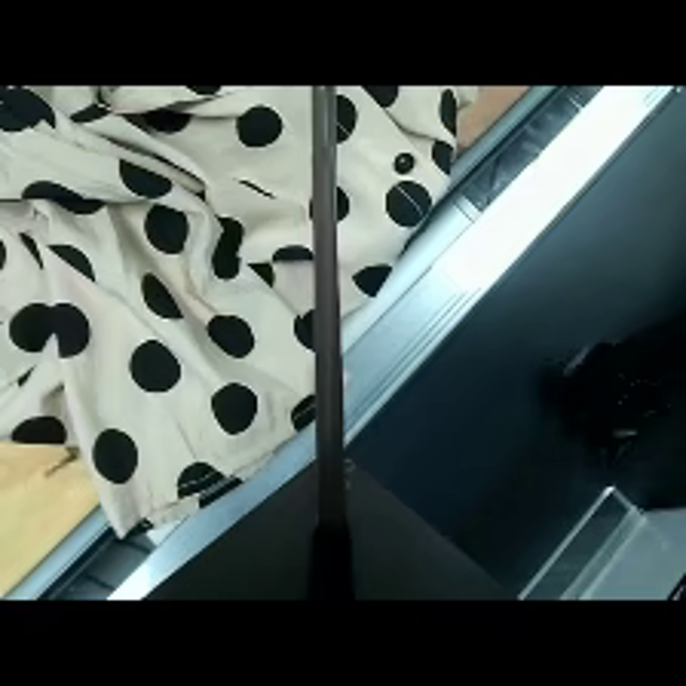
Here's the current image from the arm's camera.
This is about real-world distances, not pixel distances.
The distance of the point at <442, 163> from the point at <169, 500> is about 27 centimetres.
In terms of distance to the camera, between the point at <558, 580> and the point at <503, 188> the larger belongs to the point at <503, 188>.
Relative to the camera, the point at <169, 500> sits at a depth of 40 centimetres.
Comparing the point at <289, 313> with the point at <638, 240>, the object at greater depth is the point at <638, 240>.
